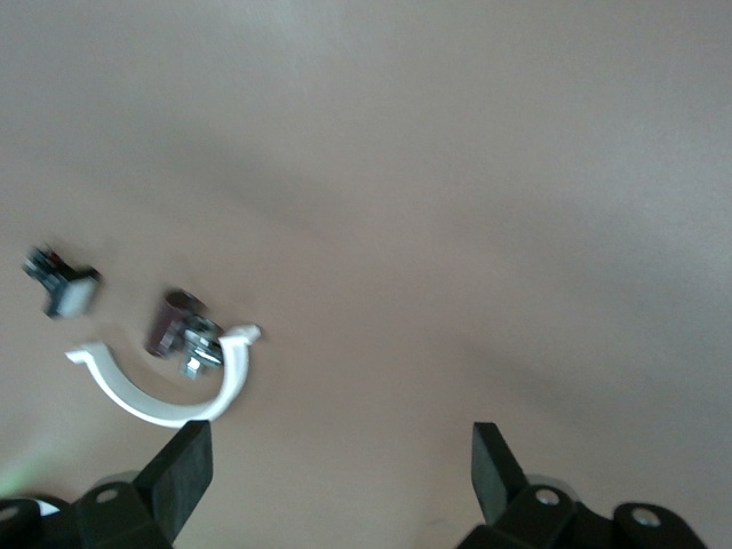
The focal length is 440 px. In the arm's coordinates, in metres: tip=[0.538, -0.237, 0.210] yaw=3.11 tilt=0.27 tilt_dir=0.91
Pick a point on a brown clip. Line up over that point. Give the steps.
Brown clip: at (173, 325)
Where the gripper would land: (399, 274)
Error right in the image ≈ -0.201 m
Error up in the image ≈ -0.047 m
Image right, in the arm's axes = (cos(yaw), sin(yaw)) = (cos(3.11), sin(3.11)) = (-1.000, 0.032)
Image up, in the arm's axes = (-sin(yaw), cos(yaw)) = (-0.032, -1.000)
Move = error right · image right + error up · image up = -0.201 · (-1.000, 0.032) + (-0.047) · (-0.032, -1.000) = (0.203, 0.041) m
New position = tip + move = (0.538, -0.237) + (0.203, 0.041) = (0.741, -0.196) m
Length of the move = √(0.203² + 0.041²) = 0.207 m
Lined up before the move (within 0.02 m)? 0.207 ≥ 0.02, so no
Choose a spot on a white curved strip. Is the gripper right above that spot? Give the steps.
White curved strip: at (167, 413)
Where the gripper would land: (399, 274)
Error right in the image ≈ -0.236 m
Error up in the image ≈ -0.154 m
Image right, in the arm's axes = (cos(yaw), sin(yaw)) = (cos(3.11), sin(3.11)) = (-1.000, 0.032)
Image up, in the arm's axes = (-sin(yaw), cos(yaw)) = (-0.032, -1.000)
Move = error right · image right + error up · image up = -0.236 · (-1.000, 0.032) + (-0.154) · (-0.032, -1.000) = (0.241, 0.146) m
New position = tip + move = (0.538, -0.237) + (0.241, 0.146) = (0.779, -0.091) m
Length of the move = √(0.241² + 0.146²) = 0.282 m
Lined up (within 0.02 m)? 0.282 ≥ 0.02, so no
